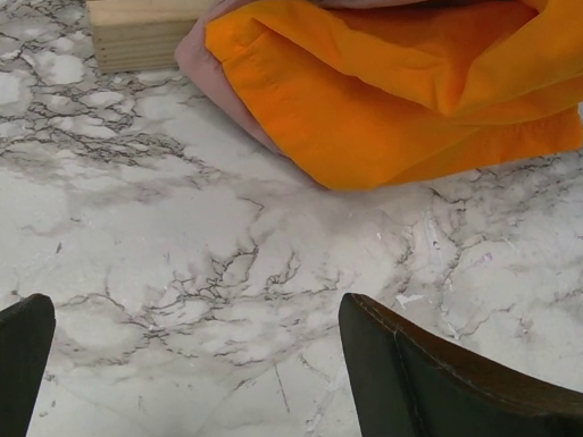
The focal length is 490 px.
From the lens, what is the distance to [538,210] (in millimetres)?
370

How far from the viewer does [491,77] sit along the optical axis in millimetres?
189

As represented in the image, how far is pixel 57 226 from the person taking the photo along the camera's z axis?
280mm

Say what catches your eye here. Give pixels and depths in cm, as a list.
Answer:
- marble table (197, 328): 28.8 cm

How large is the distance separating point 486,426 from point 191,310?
23.5cm

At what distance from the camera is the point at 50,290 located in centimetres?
27.0

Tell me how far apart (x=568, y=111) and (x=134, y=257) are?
0.28 m

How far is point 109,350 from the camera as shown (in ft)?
0.89

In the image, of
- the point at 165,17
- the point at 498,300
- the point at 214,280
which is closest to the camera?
the point at 165,17

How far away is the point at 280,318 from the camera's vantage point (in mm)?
303

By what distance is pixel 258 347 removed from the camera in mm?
295

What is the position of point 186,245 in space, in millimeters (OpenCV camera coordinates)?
(-65, 17, 298)

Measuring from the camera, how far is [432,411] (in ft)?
0.29

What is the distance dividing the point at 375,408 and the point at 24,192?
249mm

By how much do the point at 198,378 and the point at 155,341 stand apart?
3.4 cm

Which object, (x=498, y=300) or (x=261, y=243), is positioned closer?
(x=261, y=243)

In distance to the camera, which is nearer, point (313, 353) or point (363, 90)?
point (363, 90)

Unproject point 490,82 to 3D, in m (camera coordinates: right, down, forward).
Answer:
(0.070, -0.049, 0.190)
